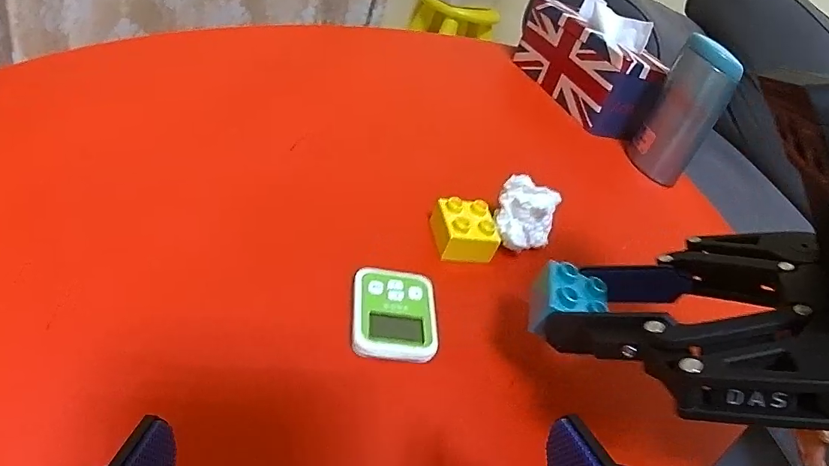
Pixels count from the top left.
**Question:** width check, the yellow brick at pixel <462, 226> vs 0.67 in: is it wider
(yes/no)
**Answer:** Yes

**Question:** Say the depth of the blue brick at pixel <563, 290>.
**Answer:** About 7.1 in

**Question:** In this image, which is closer: the Union Jack tissue box at pixel <608, 87> or the yellow brick at pixel <462, 226>?
**Answer:** The yellow brick

